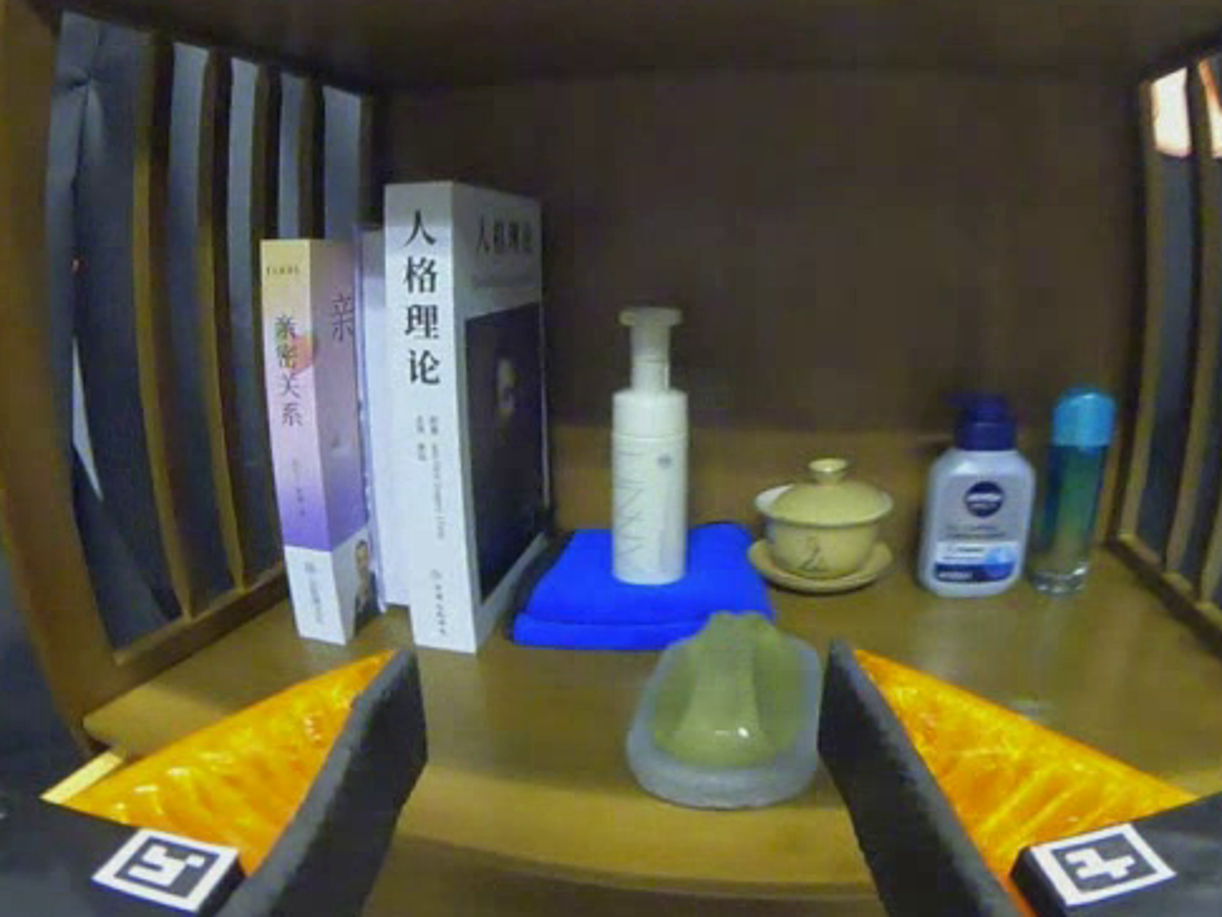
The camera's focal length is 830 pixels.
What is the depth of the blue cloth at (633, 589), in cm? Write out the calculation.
Real span ≈ 12.6 cm
Edge pixels: (531, 594), (765, 584)
Span in the image = √((765 − 531)² + (594 − 584)²) = 234 px
Depth = focal length × real span / span in the image = 830 × 12.6 / 234 = 44.7 cm
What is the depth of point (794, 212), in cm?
51.9
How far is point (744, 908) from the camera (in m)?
0.207
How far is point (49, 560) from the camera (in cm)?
27.1
